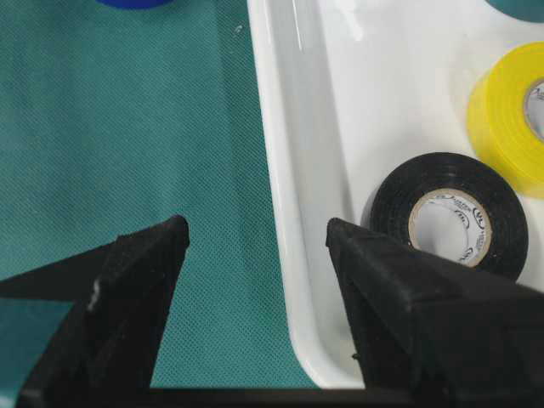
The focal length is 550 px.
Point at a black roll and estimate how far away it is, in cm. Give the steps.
Pixel: (443, 213)
Endpoints: (383, 182), (527, 230)
Size in pixels = sqrt((527 - 383)^2 + (230 - 182)^2) = 152 px
Physical size: about 6.6 cm
Depth = focal length * physical size / size in pixels = 550 * 6.6 / 152 = 23.9 cm
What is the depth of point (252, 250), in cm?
25.1
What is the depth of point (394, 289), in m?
0.099
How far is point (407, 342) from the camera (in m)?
0.095
